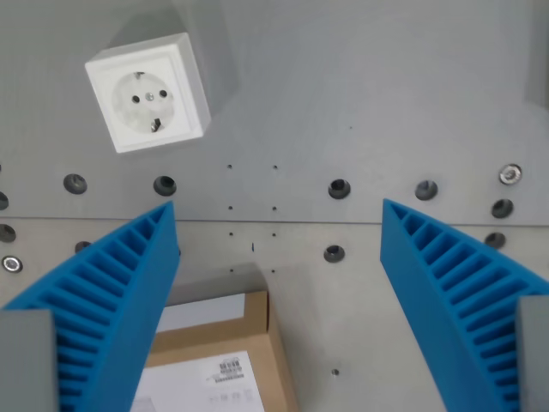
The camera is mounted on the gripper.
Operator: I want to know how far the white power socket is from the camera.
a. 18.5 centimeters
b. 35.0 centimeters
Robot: b
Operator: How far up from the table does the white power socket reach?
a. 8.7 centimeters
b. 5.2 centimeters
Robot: b
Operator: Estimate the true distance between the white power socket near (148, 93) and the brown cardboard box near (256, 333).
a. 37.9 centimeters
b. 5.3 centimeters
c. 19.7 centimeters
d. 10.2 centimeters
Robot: c
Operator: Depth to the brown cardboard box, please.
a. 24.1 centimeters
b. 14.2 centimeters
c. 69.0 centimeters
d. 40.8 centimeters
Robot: d
